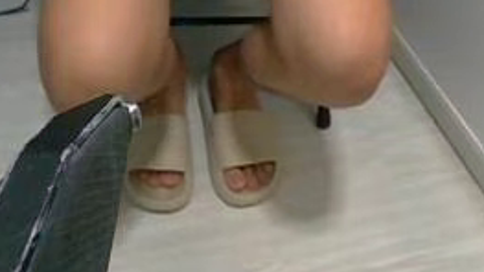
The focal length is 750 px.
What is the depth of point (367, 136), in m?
1.27
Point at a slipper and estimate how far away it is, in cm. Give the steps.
Location: (159, 149)
Edges: (159, 116), (159, 212)
Apparent span = 212 − 116 = 96 px
Physical span ≈ 14.1 cm
Distance from the camera = focal length × physical span / apparent span = 750 × 14.1 / 96 = 110.2 cm
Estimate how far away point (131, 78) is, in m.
0.78
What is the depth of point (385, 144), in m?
1.26
